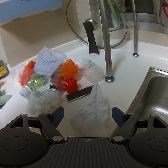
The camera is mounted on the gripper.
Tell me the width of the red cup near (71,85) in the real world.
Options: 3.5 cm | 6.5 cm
3.5 cm
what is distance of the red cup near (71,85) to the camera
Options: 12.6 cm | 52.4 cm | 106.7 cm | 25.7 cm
25.7 cm
